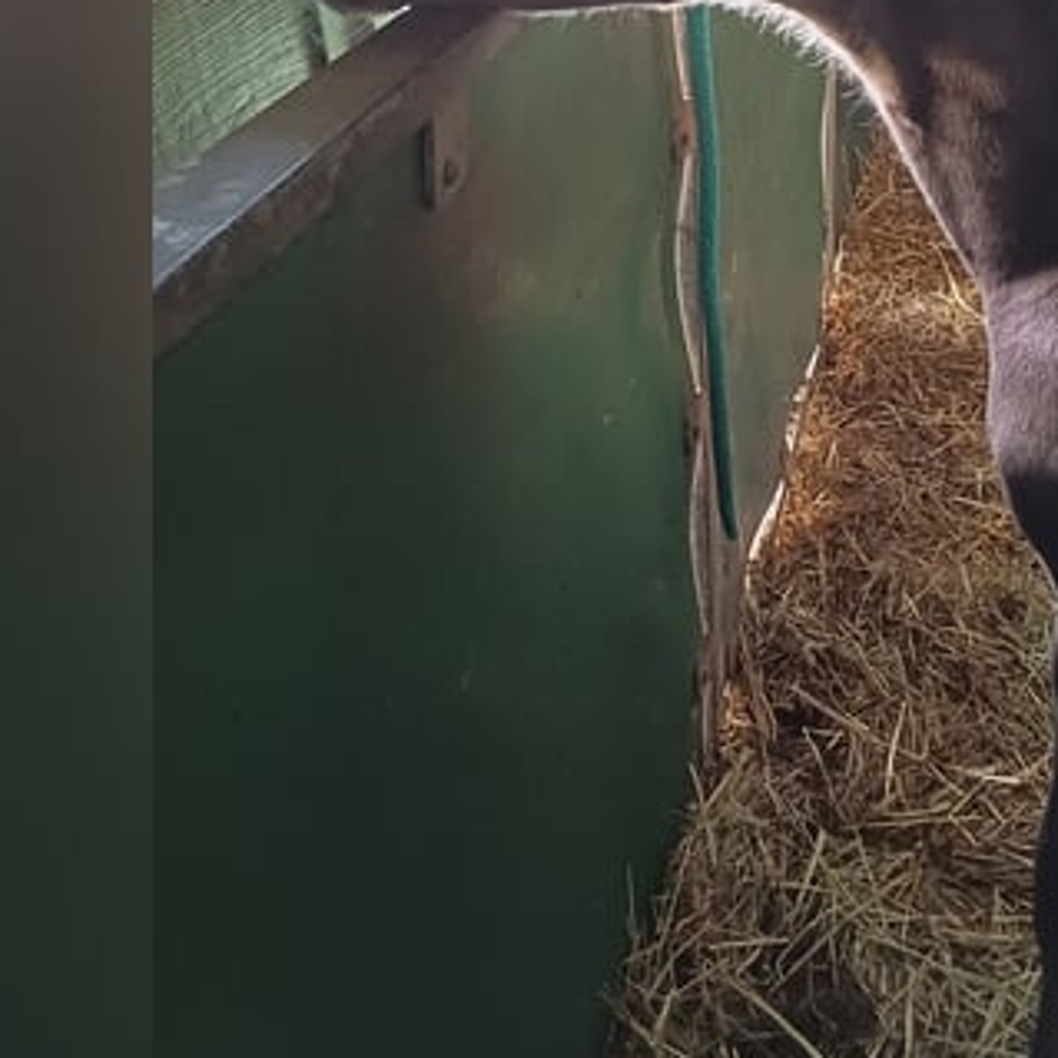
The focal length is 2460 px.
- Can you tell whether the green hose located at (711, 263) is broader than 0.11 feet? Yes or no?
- No
